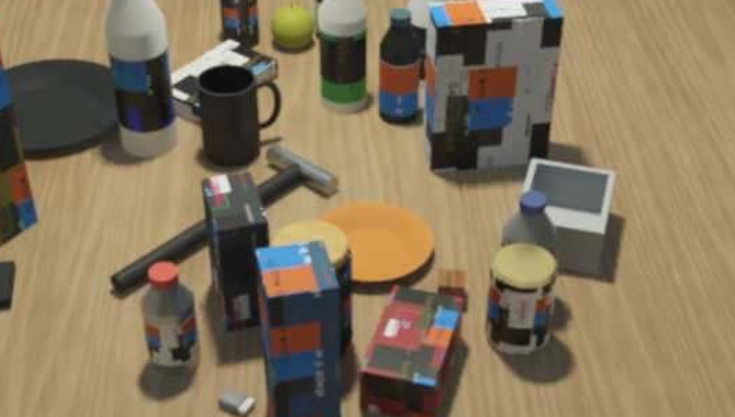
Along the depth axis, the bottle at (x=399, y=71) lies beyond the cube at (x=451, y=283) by twenty-six centimetres.
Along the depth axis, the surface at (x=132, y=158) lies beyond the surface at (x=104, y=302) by twenty-three centimetres.
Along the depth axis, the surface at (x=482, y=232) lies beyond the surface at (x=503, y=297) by twenty-two centimetres.
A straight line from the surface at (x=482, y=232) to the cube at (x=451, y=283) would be fifteen centimetres long.
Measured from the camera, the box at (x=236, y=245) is one hundred thirty centimetres away.
